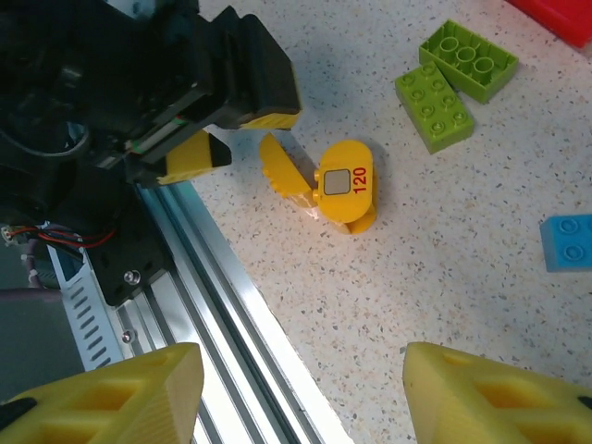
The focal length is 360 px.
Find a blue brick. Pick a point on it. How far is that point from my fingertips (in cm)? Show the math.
Where the fingertips would meet: pixel (302, 360), depth ~ 9.3 cm
Blue brick: pixel (563, 241), depth ~ 21.2 cm
Forward = object depth - fingertip depth = 21.2 - 9.3 = 11.9 cm
Right of the fingertips ~ 15.7 cm
Down from the fingertips ~ -2.5 cm
Straight-line distance = sqrt(forward**2 + right**2 + down**2) = sqrt(11.9**2 + 15.7**2 + (-2.5)**2) = 19.9 cm
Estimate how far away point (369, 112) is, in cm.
30.0
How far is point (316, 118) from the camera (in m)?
0.314
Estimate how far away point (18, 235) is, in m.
0.302
